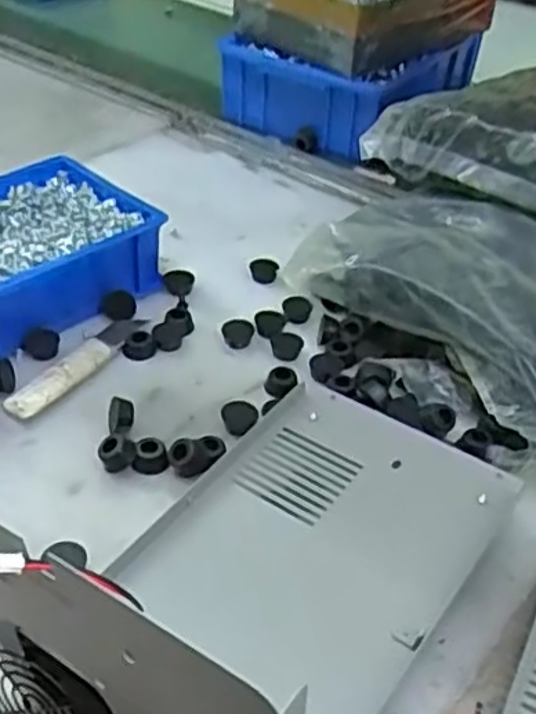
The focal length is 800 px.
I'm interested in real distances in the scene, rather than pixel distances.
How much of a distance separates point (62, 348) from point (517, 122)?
0.373m

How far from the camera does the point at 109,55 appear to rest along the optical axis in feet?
3.477

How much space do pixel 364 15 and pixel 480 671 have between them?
609 millimetres

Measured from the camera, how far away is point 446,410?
0.542 meters

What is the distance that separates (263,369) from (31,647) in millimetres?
301

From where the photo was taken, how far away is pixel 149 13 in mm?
1223

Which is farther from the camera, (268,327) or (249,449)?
(268,327)

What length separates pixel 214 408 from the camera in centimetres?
55.7

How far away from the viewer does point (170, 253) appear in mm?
720

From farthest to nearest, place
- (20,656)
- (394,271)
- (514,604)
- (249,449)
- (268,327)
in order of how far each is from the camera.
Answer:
(268,327), (394,271), (249,449), (514,604), (20,656)

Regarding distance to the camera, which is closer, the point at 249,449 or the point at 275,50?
the point at 249,449

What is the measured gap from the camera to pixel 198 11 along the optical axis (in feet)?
4.048

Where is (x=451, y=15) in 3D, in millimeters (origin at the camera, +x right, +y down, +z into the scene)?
(191, -354, 876)

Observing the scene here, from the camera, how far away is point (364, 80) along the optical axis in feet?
2.737

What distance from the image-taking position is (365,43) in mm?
798

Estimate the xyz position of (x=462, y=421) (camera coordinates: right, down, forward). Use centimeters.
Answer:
(13.2, 4.5, 54.7)

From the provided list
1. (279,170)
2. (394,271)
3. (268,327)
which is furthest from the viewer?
(279,170)

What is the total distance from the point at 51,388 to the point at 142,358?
7.5 centimetres

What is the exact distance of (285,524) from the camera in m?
0.452

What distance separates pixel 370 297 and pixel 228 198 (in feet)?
0.925

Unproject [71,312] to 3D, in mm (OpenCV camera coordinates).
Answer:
(-151, -33, 615)

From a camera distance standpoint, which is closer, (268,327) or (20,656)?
(20,656)

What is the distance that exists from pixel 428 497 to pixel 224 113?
1.993ft
